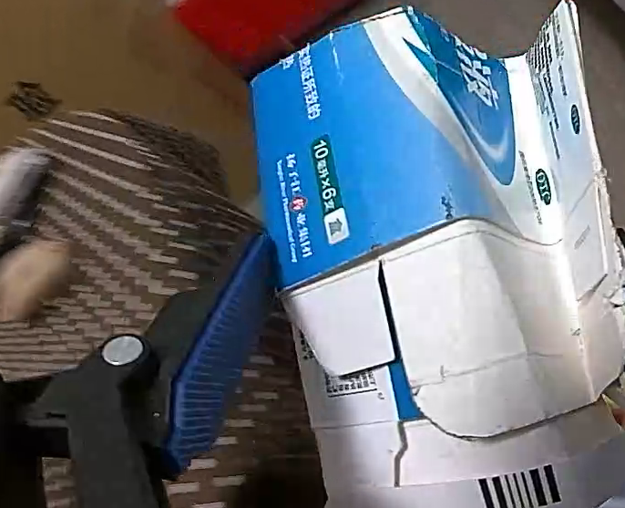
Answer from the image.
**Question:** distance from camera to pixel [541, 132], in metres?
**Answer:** 0.110m

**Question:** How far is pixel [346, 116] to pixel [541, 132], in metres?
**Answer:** 0.042m

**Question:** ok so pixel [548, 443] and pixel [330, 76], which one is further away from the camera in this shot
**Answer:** pixel [330, 76]

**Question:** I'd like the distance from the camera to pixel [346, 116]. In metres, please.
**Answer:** 0.110m

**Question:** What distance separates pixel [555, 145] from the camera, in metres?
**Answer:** 0.106m

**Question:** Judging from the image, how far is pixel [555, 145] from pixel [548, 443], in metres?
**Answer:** 0.060m

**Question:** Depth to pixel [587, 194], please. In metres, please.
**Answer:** 0.096m

